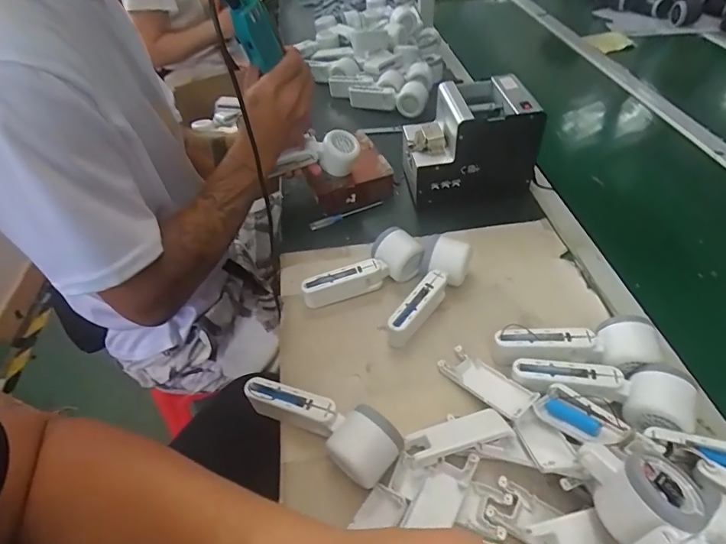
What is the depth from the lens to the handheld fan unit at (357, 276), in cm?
58.5
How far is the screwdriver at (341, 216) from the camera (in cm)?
70.8
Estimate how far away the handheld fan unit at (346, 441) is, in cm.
44.5
